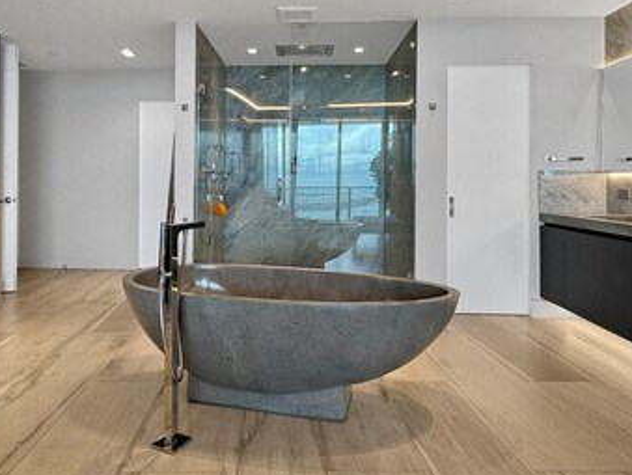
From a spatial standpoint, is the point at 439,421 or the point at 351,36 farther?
the point at 351,36

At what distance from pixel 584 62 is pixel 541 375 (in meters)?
2.73

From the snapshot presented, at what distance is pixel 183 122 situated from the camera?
452 centimetres

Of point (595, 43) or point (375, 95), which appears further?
point (375, 95)

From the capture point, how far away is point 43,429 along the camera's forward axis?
2307 millimetres

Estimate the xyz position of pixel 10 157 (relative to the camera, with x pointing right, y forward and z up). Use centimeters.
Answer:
(-300, 508, 79)

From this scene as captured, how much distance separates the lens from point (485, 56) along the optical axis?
14.8ft

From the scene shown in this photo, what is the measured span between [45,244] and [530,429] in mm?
5814

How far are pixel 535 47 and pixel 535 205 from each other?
1.30m

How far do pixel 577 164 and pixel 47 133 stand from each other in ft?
18.6

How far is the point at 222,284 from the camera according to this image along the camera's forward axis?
3007 mm

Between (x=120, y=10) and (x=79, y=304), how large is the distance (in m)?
2.50

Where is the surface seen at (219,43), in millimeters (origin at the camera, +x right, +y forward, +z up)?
(-921, 4947, 1837)

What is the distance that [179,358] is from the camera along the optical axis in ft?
7.68

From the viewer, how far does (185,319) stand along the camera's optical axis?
2.28 meters

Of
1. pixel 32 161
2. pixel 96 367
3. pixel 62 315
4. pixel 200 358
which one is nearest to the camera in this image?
pixel 200 358

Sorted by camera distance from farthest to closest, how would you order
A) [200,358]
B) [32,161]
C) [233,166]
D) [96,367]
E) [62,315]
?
[32,161], [233,166], [62,315], [96,367], [200,358]

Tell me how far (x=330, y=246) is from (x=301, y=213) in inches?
17.3

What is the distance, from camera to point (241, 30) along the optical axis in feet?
15.2

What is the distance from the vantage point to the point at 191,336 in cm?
231

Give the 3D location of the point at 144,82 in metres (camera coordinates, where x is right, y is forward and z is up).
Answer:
(-2.06, 6.24, 1.86)

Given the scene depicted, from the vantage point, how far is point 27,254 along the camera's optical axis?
6479 mm
